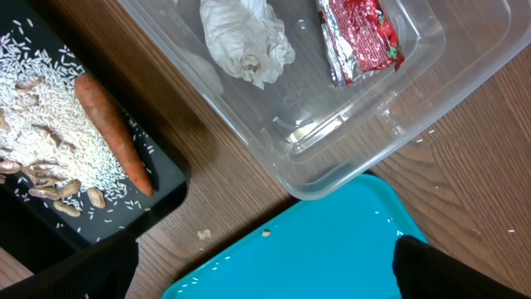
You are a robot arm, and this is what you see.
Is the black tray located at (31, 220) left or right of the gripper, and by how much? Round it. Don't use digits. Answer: twenty-five centimetres to the left
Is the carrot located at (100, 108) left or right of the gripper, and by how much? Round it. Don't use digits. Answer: fourteen centimetres to the left
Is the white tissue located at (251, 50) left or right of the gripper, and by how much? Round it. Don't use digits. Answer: one centimetre to the left
